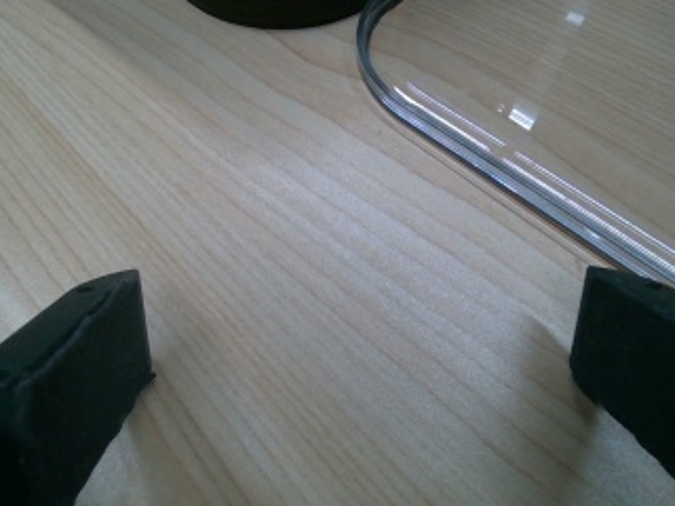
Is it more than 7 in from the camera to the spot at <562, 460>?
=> no
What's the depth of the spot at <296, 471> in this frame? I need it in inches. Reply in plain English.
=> The z-distance from the camera to the spot at <296, 471> is 3.5 in.
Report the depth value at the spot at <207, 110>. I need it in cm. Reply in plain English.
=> Seen from the camera, the spot at <207, 110> lies at a depth of 13.0 cm.
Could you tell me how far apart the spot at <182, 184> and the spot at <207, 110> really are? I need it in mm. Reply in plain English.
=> The actual distance between the spot at <182, 184> and the spot at <207, 110> is close to 26 mm.
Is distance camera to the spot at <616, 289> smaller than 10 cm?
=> yes
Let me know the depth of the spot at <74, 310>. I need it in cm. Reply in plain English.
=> The range from the camera to the spot at <74, 310> is 6.3 cm.
